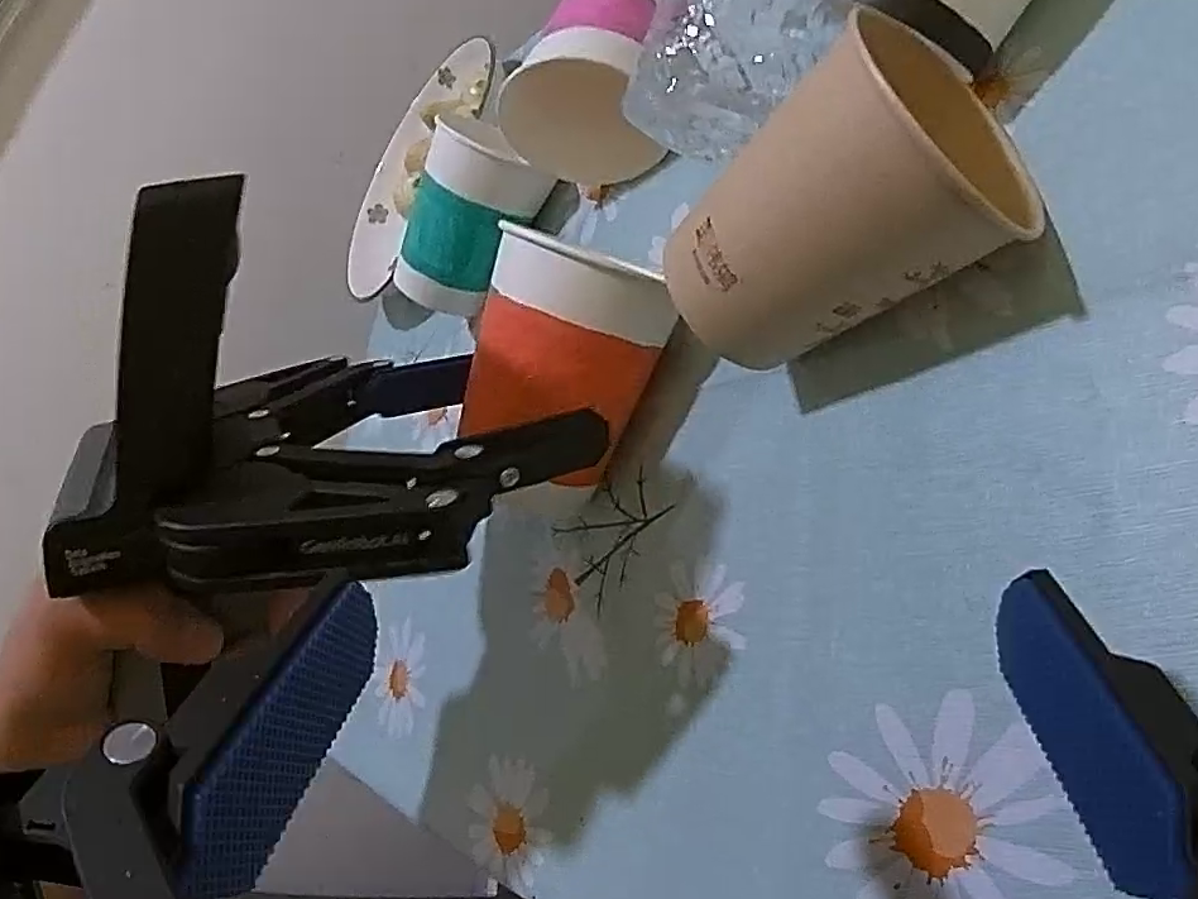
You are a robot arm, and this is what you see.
If we keep only the pixel columns to the left of the teal-sleeved cup at column 475, row 182's center, is the brown paper cup at column 882, row 177's center kept?
no
Approaching the teal-sleeved cup at column 475, row 182 to sweep it over to the brown paper cup at column 882, row 177: come at it from the right or left, in camera terms?
left
Scanning upward from the bottom edge of the image, which of the orange-sleeved cup at column 574, row 325 or the teal-sleeved cup at column 475, row 182 do you hit last?
the teal-sleeved cup
Which direction should the brown paper cup at column 882, row 177 be pushed, away from the camera or toward the camera, so it ends up the same distance from the lens as the teal-sleeved cup at column 475, row 182?
away from the camera
To get the orange-sleeved cup at column 574, row 325 sharp after focusing on the teal-sleeved cup at column 475, row 182, would the focus have to move farther out?
no
